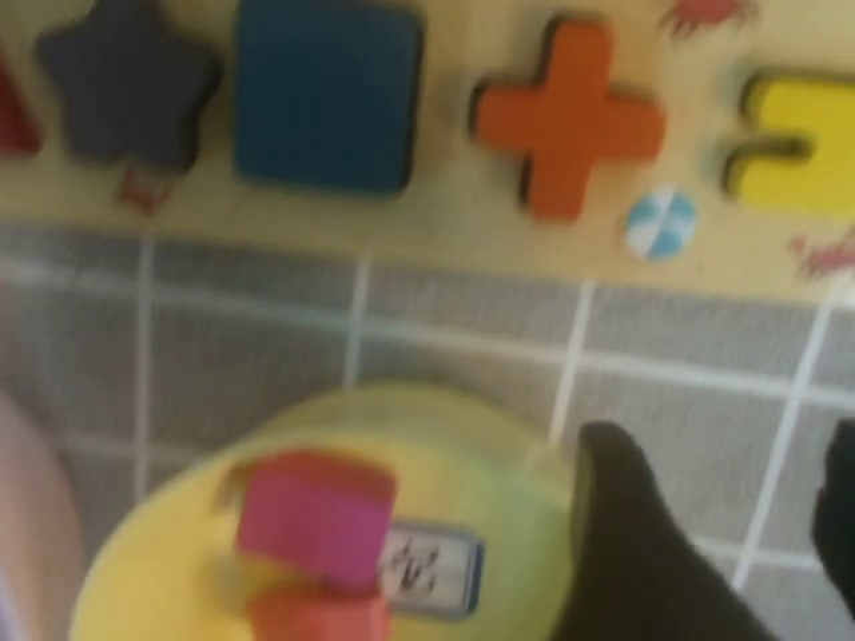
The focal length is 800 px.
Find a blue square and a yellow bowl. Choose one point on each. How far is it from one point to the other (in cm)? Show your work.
Blue square: pixel (326, 95), depth ≈ 15.5 cm
Yellow bowl: pixel (160, 560), depth ≈ 17.1 cm
Gap in the image plane ≈ 10.0 cm
Depth gap = 17.1 - 15.5 = 1.6 cm
Distance = sqrt(gap in the image plane^2 + depth gap^2) = sqrt(10.0^2 + 1.6^2) = 10.1 cm
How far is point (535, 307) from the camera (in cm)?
17.5
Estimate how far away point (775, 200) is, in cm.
15.3
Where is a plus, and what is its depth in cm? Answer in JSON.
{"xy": [568, 118], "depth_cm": 15.2}
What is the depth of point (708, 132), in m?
0.16
